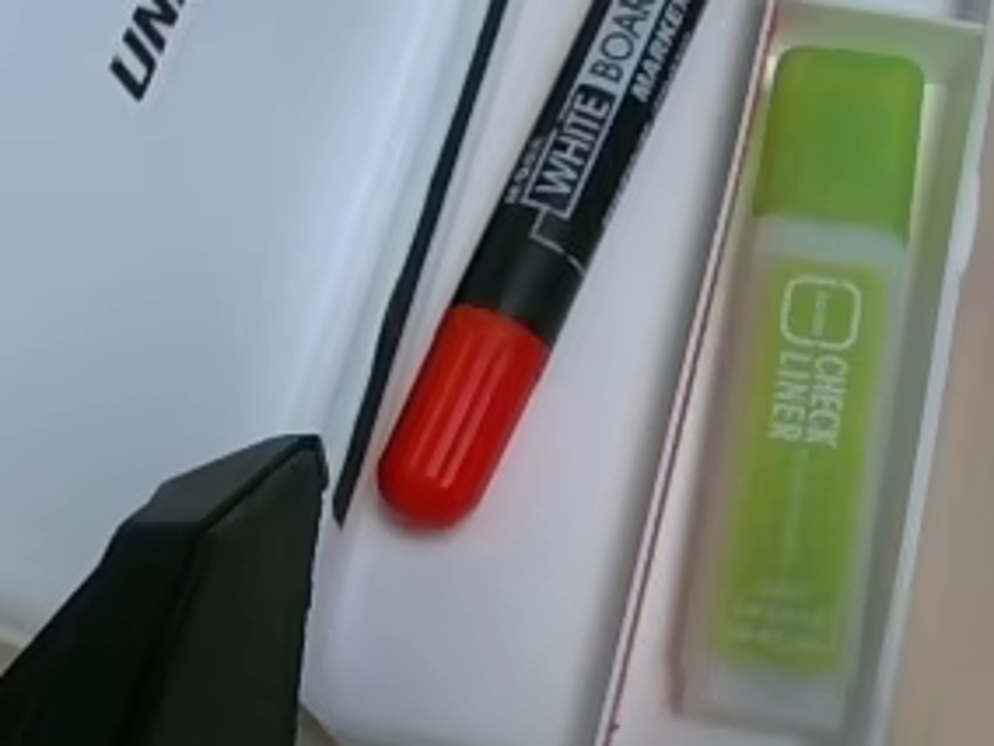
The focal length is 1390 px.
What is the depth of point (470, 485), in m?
0.203
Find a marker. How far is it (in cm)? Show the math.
Pixel: (561, 208)
Edges: (508, 179), (603, 223)
Size in pixels = sqrt((603 - 508)**2 + (223 - 179)**2) = 105 px
Real size ~ 1.6 cm
Depth = focal length * real size / size in pixels = 1390 * 1.6 / 105 = 21.2 cm
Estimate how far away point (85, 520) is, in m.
0.170
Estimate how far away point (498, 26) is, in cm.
23.8
